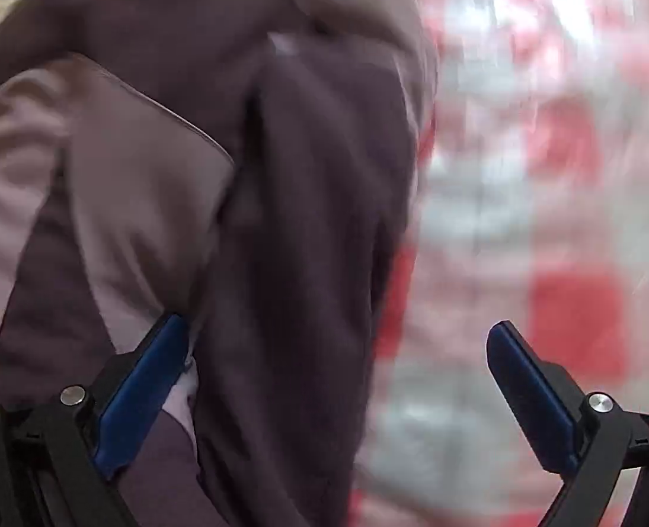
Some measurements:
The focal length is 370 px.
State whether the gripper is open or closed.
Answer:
It is open.
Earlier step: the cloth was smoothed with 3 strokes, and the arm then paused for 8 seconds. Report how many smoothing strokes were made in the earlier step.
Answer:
3 strokes
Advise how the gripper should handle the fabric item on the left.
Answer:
Pinch a fold of the cloth gently and lift slowly so it doesn't snag or slip.
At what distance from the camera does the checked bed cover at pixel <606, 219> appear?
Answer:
The depth is 16.0 cm.
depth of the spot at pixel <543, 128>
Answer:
Around 19.5 cm.
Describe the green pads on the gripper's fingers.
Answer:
The pads are blue, not green.
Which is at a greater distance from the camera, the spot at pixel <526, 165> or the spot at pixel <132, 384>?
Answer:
The spot at pixel <526, 165> sits farther back.
